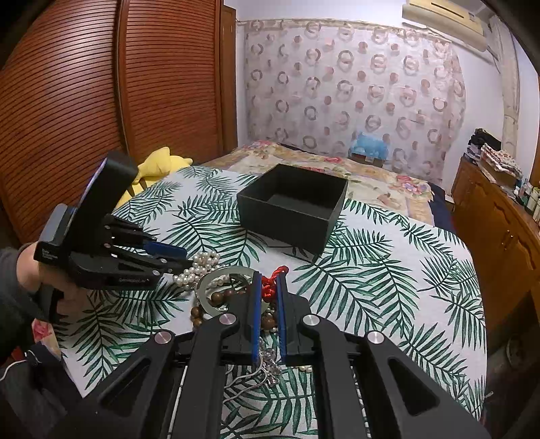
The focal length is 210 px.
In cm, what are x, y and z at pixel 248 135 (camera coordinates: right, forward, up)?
(-25.4, 235.8, 113.1)

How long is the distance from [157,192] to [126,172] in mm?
337

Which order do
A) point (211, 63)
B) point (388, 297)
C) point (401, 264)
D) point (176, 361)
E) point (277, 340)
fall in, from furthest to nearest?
point (211, 63) > point (401, 264) > point (388, 297) > point (277, 340) > point (176, 361)

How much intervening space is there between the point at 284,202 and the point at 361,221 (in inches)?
5.48

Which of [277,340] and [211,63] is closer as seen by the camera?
[277,340]

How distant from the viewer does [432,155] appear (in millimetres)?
1451

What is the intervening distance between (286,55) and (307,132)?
2.973ft

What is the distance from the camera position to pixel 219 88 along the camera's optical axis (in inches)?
45.98

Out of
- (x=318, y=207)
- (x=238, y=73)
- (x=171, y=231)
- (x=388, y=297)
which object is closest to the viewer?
(x=388, y=297)

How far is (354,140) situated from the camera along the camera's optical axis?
1.841 metres

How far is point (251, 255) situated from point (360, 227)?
0.583 feet

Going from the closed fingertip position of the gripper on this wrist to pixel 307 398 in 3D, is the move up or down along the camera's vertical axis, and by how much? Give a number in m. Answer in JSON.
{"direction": "down", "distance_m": 0.110}

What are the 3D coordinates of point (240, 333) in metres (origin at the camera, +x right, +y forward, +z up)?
(-0.012, 0.076, -0.043)

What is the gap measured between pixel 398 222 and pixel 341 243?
137 mm

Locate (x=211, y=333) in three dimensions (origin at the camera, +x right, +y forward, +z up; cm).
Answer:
(-2.2, 7.0, -4.0)

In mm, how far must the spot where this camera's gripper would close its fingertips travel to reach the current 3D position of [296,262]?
134

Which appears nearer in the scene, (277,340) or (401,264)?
(277,340)

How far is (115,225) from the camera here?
0.639 ft

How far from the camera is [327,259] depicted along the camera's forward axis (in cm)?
26.1

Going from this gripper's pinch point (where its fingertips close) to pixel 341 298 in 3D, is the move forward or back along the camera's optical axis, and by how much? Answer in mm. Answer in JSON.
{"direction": "forward", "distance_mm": 84}

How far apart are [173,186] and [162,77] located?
85.3 centimetres

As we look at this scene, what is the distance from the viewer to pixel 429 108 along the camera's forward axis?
1.245m

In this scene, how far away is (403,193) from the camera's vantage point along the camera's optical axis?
3.374 feet

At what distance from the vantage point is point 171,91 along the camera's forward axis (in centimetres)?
87.0

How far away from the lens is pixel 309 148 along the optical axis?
210.4cm

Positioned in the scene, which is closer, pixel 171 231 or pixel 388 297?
pixel 388 297

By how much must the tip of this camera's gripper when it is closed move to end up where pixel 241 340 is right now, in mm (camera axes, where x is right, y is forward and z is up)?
(-12, -56, -8)
